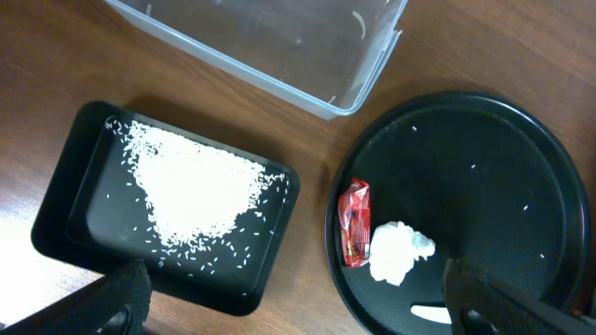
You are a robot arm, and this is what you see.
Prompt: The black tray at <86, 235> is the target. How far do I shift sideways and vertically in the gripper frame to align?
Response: 10.4 inches left and 6.6 inches down

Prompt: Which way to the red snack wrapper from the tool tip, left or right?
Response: right

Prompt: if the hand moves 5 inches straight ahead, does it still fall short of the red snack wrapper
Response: yes

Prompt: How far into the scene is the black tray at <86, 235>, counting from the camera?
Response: 14.6 inches

